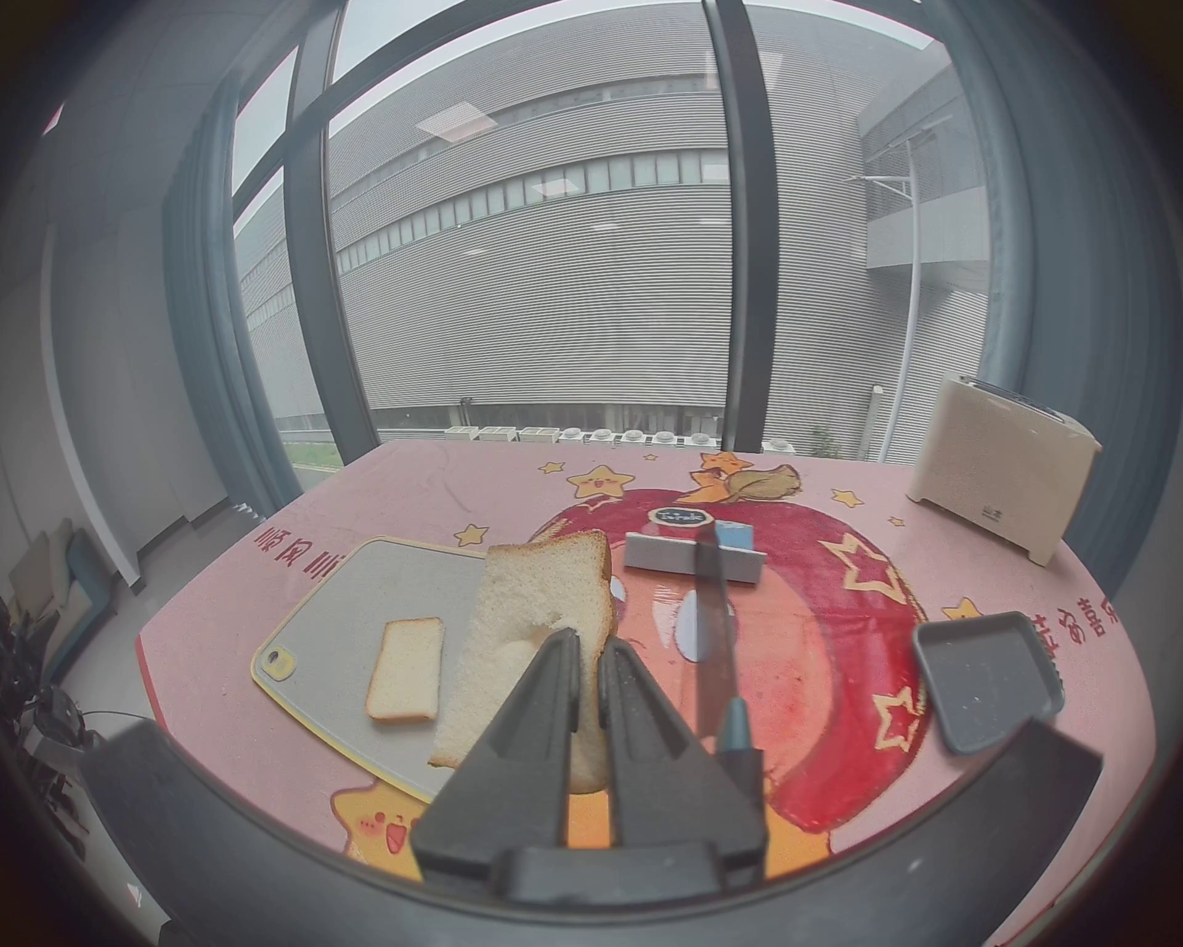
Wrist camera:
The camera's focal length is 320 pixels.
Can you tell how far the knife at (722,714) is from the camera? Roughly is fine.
11 centimeters
